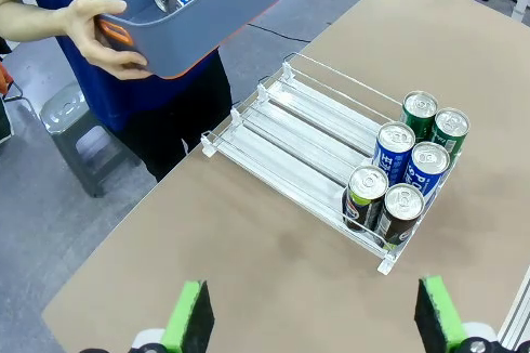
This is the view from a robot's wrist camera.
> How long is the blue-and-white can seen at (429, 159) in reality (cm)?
I'd guess 6.4 centimeters.
